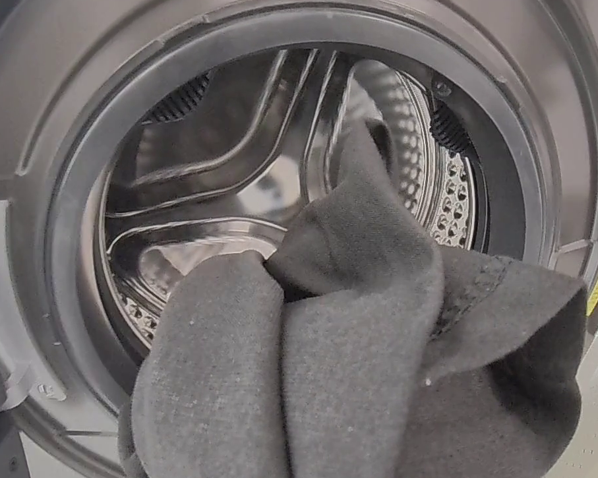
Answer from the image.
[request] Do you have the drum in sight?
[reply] yes
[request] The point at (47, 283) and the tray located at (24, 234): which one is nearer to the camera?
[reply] can't see any tray
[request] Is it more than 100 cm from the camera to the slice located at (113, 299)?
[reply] no slice in this image
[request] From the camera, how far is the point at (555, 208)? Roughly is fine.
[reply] approx. 20 cm
